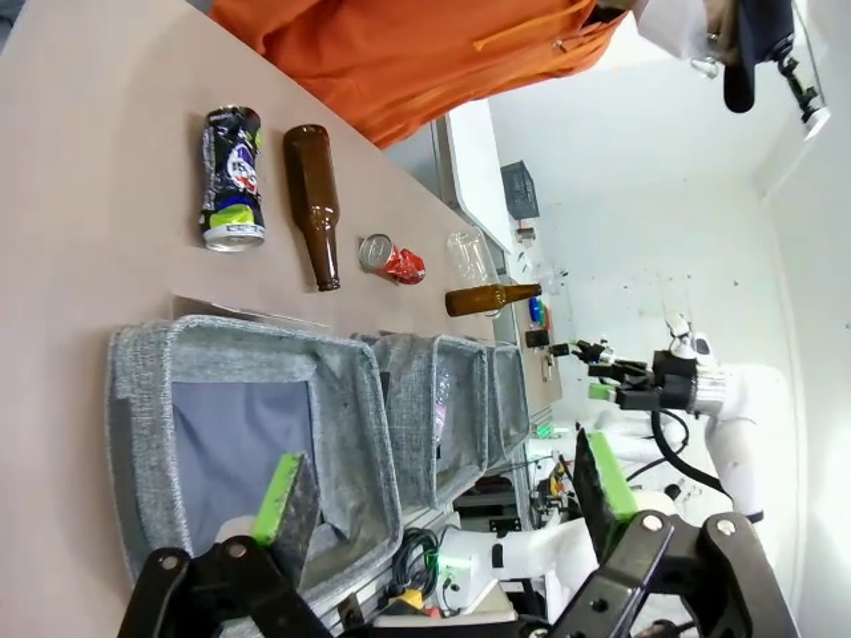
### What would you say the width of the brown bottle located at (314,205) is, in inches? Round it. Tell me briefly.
My estimate is 2 inches.

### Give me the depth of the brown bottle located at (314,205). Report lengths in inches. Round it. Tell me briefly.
The camera is 20 inches from the brown bottle located at (314,205).

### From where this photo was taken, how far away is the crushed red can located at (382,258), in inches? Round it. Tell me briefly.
About 26 inches from the camera.

